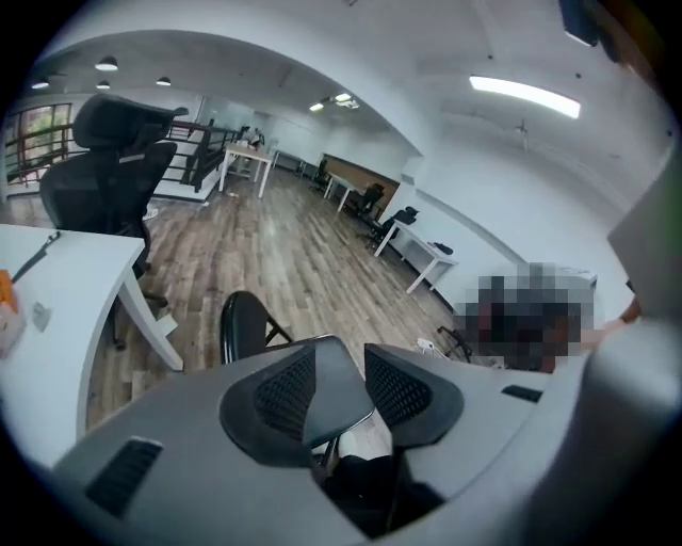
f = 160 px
[request] The surface at [385, 263] is how far from the camera?
[reply] Approximately 2.75 m.
[request] The surface at [340, 139] is how far from the camera?
[reply] Approximately 5.23 m.
[request] The surface at [355, 219] is how far from the camera?
[reply] Approximately 4.35 m.
[request] The surface at [259, 129] is how far from the camera?
[reply] Approximately 4.46 m.
[request] The surface at [315, 259] is how far from the camera?
[reply] Approximately 1.89 m.
[request] The surface at [206, 213] is how far from the camera?
[reply] Approximately 1.54 m.
[request] How far back from the lens is the surface at [256, 140]?
[reply] Around 4.51 m.
